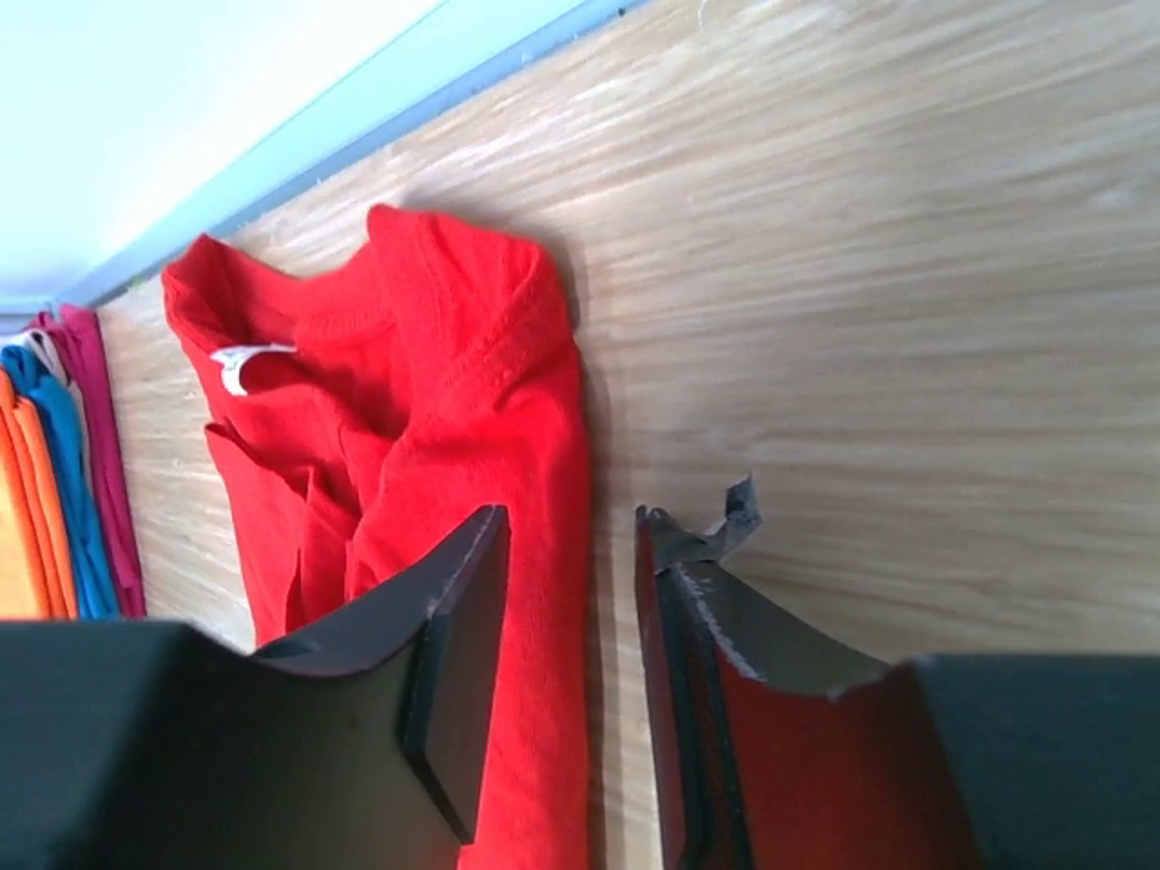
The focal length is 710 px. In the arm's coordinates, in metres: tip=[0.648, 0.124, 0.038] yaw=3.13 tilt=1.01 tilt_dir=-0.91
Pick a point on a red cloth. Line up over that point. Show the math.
Red cloth: at (425, 434)
Going straight down, the gripper lands at: (580, 517)
Error right in the image ≈ -0.039 m
Error up in the image ≈ 0.015 m
Image right, in the arm's axes = (cos(yaw), sin(yaw)) = (cos(3.13), sin(3.13)) = (-1.000, 0.012)
Image up, in the arm's axes = (-sin(yaw), cos(yaw)) = (-0.012, -1.000)
Move = error right × image right + error up × image up = -0.039 × (-1.000, 0.012) + 0.015 × (-0.012, -1.000) = (0.039, -0.015) m
Target = tip + move = (0.648, 0.124) + (0.039, -0.015) = (0.687, 0.109) m
Distance to move = √(0.039² + (-0.015)²) = 0.042 m
Lined up already (within 0.02 m)? 0.042 ≥ 0.02, so no
